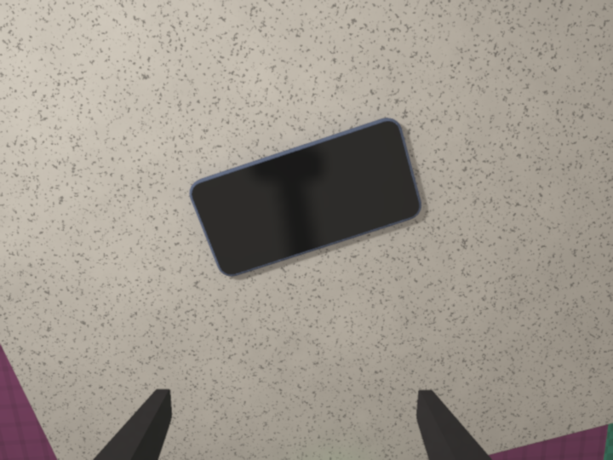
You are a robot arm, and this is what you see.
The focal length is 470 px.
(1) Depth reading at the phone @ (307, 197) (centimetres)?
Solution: 33.5 cm.
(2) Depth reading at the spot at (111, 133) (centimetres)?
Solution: 32.6 cm.
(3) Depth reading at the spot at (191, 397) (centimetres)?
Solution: 38.1 cm.
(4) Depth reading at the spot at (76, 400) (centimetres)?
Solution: 37.8 cm.
